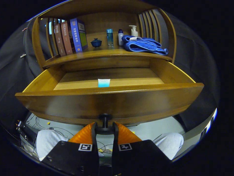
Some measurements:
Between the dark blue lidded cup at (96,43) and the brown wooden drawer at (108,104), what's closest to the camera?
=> The brown wooden drawer.
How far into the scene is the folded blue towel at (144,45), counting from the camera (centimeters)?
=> 29.1 centimeters.
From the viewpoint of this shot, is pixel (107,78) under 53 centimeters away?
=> Yep.
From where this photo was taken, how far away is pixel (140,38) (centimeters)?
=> 30.1 centimeters.
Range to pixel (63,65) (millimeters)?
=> 378 millimeters.
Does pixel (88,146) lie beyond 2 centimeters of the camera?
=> Yep.
